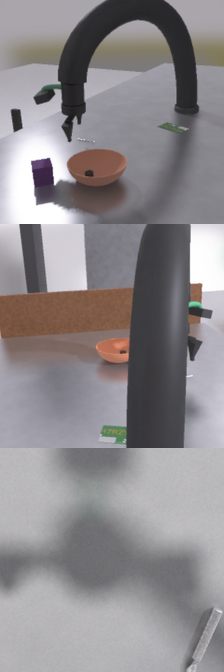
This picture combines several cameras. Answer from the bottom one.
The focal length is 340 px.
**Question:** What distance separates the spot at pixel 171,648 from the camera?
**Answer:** 15.8 cm

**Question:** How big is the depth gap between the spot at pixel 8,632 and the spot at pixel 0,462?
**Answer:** 2.1 cm

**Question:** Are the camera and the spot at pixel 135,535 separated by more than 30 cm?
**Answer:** nope

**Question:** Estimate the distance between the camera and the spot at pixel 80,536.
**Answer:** 14.0 cm

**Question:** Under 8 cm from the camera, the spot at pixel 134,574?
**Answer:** nope

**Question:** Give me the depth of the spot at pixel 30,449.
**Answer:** 13.0 cm

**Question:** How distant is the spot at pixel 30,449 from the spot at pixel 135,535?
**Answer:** 5.4 cm

